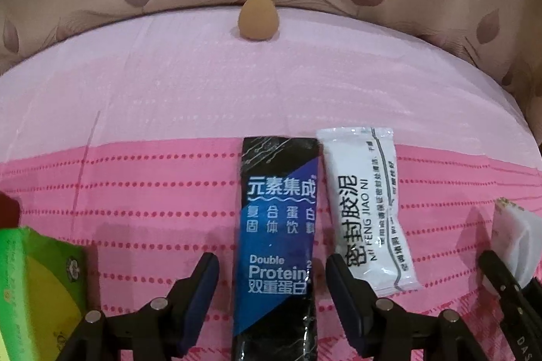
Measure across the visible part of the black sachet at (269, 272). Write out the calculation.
Physical size ≈ 4.1 cm
Opposite edges: (233, 272), (311, 274)
Size in the image = √((311 - 233)² + (274 - 272)²) = 78 px
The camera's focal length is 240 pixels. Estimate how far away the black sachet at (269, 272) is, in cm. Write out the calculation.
Distance from the camera = focal length × physical size / size in the image = 240 × 4.1 / 78 = 12.6 cm
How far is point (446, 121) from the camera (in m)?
0.198
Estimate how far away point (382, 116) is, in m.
0.184
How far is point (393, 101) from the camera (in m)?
0.194
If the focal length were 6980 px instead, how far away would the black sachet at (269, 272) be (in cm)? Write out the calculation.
Distance from the camera = focal length × physical size / size in the image = 6980 × 4.1 / 78 = 366.9 cm
